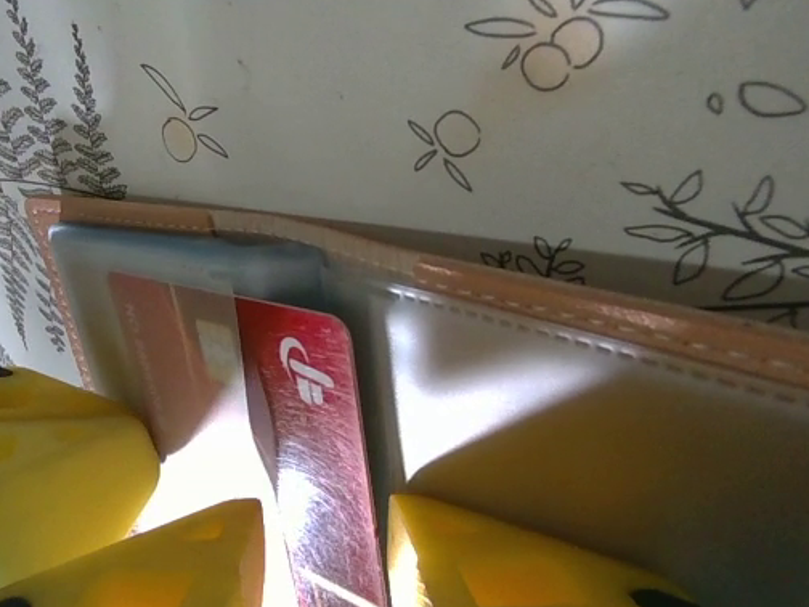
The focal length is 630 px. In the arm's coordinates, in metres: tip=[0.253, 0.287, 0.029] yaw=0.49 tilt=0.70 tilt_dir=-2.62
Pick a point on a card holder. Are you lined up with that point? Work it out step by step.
Card holder: pixel (647, 432)
Spot straight below the gripper: (347, 505)
Error right in the picture ≈ 0.036 m
Error up in the picture ≈ 0.029 m
Picture right, in the arm's axes = (cos(yaw), sin(yaw)) = (cos(0.49), sin(0.49)) = (0.882, 0.471)
Picture up, in the arm's axes = (-sin(yaw), cos(yaw)) = (-0.471, 0.882)
Move = error right * picture right + error up * picture up = 0.036 * (0.882, 0.471) + 0.029 * (-0.471, 0.882) = (0.018, 0.043) m
Goal = tip + move = (0.253, 0.287) + (0.018, 0.043) = (0.271, 0.330) m
Distance to move = sqrt(0.018^2 + 0.043^2) = 0.047 m
Lined up (within 0.02 m)? 0.047 >= 0.02, so no
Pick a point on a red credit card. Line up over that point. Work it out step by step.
Red credit card: pixel (299, 352)
Spot straight below the gripper: (347, 505)
Error right in the picture ≈ -0.008 m
Error up in the picture ≈ 0.026 m
Picture right, in the arm's axes = (cos(yaw), sin(yaw)) = (cos(0.49), sin(0.49)) = (0.882, 0.471)
Picture up, in the arm's axes = (-sin(yaw), cos(yaw)) = (-0.471, 0.882)
Move = error right * picture right + error up * picture up = -0.008 * (0.882, 0.471) + 0.026 * (-0.471, 0.882) = (-0.019, 0.019) m
Goal = tip + move = (0.253, 0.287) + (-0.019, 0.019) = (0.234, 0.306) m
Distance to move = sqrt((-0.019)^2 + 0.019^2) = 0.027 m
Already lined up (within 0.02 m)? 0.027 >= 0.02, so no
